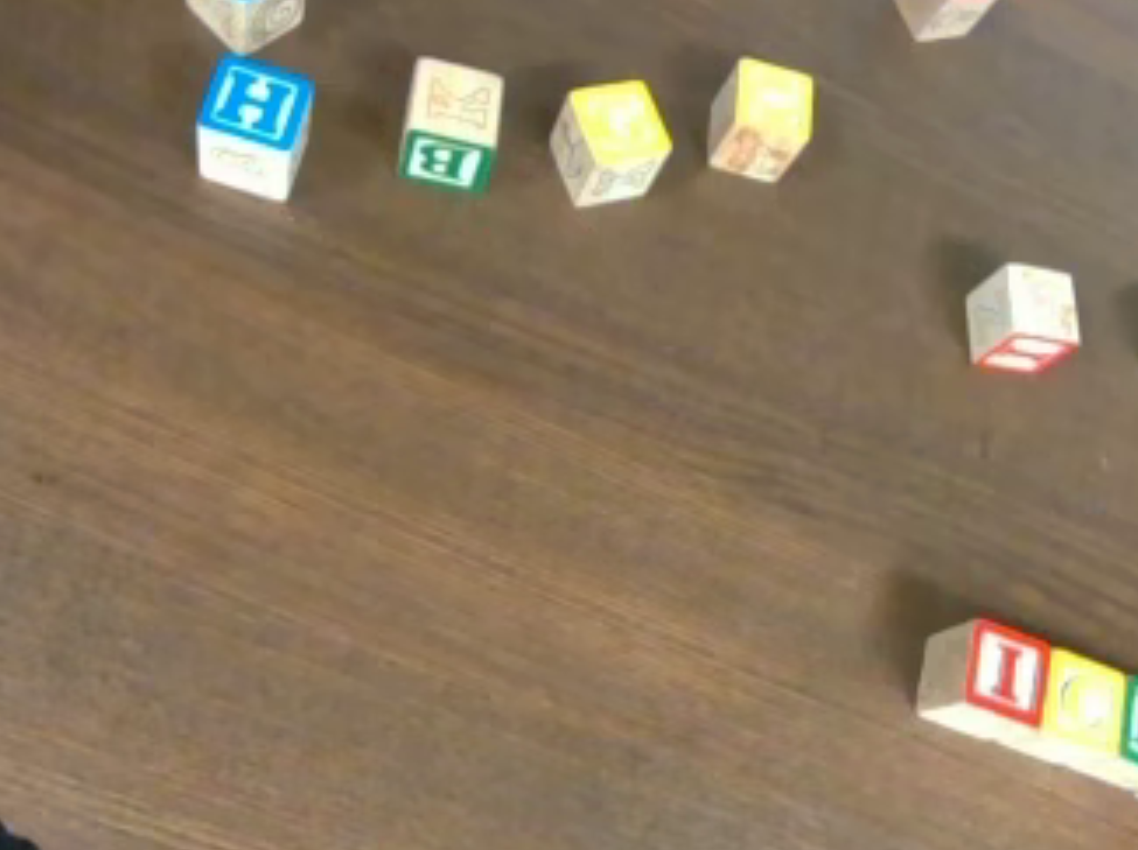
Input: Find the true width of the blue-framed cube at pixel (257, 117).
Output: 3.3 cm
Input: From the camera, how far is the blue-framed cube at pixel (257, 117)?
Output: 36.2 cm
